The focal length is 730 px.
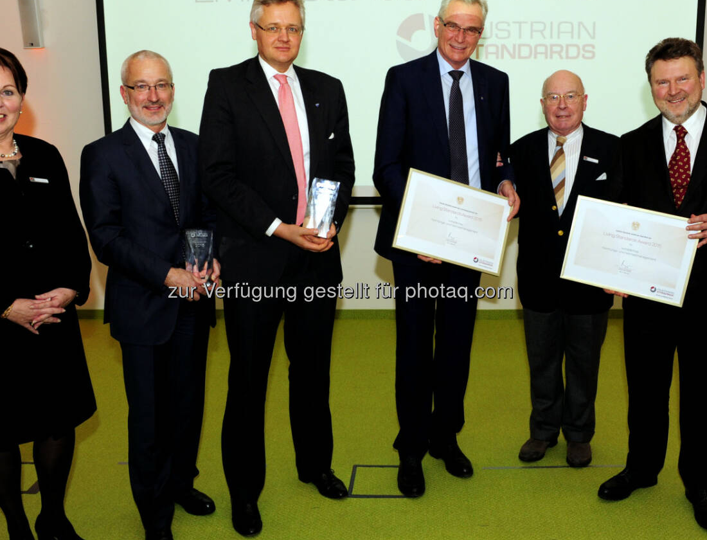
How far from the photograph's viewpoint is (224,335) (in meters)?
5.48

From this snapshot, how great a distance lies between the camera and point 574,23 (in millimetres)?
5084

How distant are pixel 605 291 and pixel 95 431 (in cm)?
262

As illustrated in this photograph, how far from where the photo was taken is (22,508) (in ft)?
8.44

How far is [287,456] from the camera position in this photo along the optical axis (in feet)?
11.6

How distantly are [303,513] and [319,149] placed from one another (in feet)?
4.79

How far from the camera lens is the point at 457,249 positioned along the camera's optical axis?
2915mm

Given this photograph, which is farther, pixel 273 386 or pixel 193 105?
pixel 193 105

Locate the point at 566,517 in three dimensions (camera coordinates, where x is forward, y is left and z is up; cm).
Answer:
(293, -84, -97)

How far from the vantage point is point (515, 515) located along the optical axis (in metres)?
2.96

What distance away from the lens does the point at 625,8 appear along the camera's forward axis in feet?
16.5

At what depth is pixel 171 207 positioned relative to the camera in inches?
102

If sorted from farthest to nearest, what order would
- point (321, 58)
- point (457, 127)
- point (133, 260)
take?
point (321, 58) → point (457, 127) → point (133, 260)

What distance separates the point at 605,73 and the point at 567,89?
2394 mm

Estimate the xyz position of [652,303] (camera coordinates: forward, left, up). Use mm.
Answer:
(2851, -1157, -127)

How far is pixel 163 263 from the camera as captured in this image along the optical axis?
8.30 feet

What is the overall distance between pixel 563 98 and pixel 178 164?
5.28 feet

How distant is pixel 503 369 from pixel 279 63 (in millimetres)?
2724

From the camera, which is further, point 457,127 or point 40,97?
point 40,97

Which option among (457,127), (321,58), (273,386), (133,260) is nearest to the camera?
(133,260)

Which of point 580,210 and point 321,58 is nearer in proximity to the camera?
point 580,210

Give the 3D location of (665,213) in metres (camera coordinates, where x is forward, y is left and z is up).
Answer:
(2.69, -1.15, 0.21)

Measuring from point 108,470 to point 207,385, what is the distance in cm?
108
